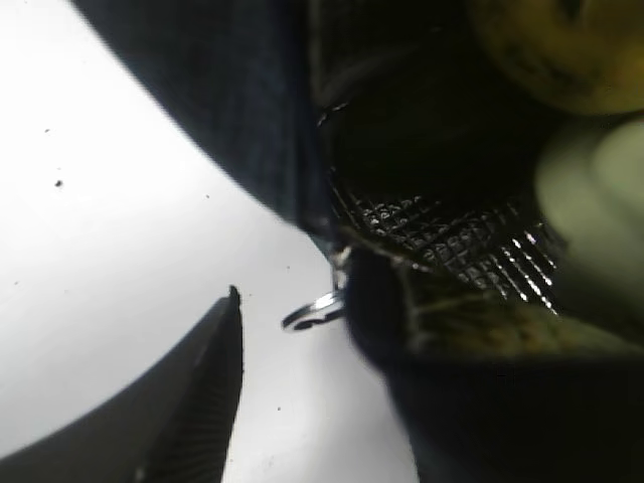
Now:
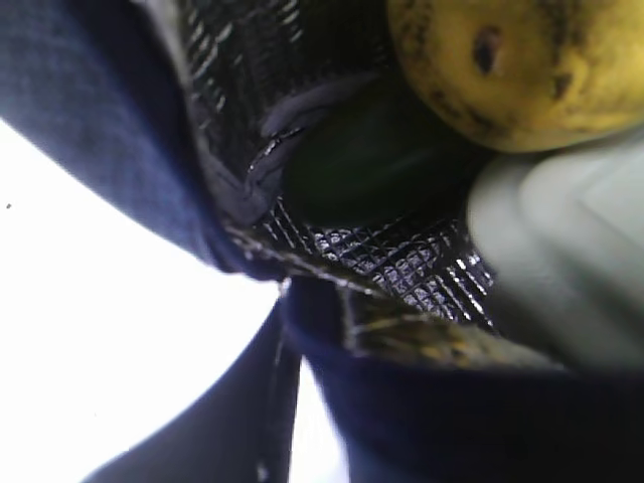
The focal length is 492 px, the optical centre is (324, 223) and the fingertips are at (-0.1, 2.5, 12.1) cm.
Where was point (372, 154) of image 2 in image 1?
[428, 124]
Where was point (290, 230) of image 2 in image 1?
[338, 205]
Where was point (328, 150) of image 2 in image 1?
[381, 121]
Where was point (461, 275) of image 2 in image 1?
[517, 254]
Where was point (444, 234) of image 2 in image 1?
[499, 212]
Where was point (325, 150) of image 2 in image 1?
[378, 121]
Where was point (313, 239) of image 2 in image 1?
[361, 215]
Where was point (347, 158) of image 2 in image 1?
[401, 129]
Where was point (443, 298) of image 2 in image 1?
[497, 278]
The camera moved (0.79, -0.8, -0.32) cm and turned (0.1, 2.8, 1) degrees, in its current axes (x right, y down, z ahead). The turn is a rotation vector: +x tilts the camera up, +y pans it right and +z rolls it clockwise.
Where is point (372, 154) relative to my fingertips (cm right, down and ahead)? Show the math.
Match in image 1: (428, 124)
Lens distortion: small
Without the rotation = (428, 124) rotated by (-0.1, -2.8, -1) degrees = (401, 124)
Parallax in y = 124 - 154 = -30 px
Pixels from centre = 124 - 223 = -99 px
Depth = (focal length × move down - pixels from centre × move ahead) / parallax = (492 × (-0.8) - (-99) × (-0.32)) / (-30) = (-393.6 - 31.68) / (-30) = -425.28 / (-30) = 14.2 cm
Right of the camera = (x - centre x) × depth / focal length = (372 - 324) × 14.2 / 492 = 1.4 cm
Down from the camera = (y - centre y) × depth / focal length = (154 - 223) × 14.2 / 492 = -2.0 cm
From the fingertips = (right, down, depth) - fingertips = (1.4, -2.0, 14.2) - (-0.1, 2.5, 12.1) = (1.5, -4.5, 2.1) cm
Between the fingers? no
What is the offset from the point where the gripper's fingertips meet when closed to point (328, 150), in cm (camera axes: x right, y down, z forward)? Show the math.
Match in image 1: (381, 121)
Lens distortion: small
Without the rotation = (381, 121) rotated by (-0.1, -2.8, -1) degrees = (355, 122)
Parallax in y = 122 - 150 = -28 px
Pixels from centre = 122 - 223 = -101 px
Depth = (focal length × move down - pixels from centre × move ahead) / parallax = (492 × (-0.8) - (-101) × (-0.32)) / (-28) = (-393.6 - 32.32) / (-28) = -425.92 / (-28) = 15.2 cm
Right of the camera = (x - centre x) × depth / focal length = (328 - 324) × 15.2 / 492 = 0.1 cm
Down from the camera = (y - centre y) × depth / focal length = (150 - 223) × 15.2 / 492 = -2.3 cm
From the fingertips = (right, down, depth) - fingertips = (0.1, -2.3, 15.2) - (-0.1, 2.5, 12.1) = (0.2, -4.8, 3.1) cm
Between the fingers? no
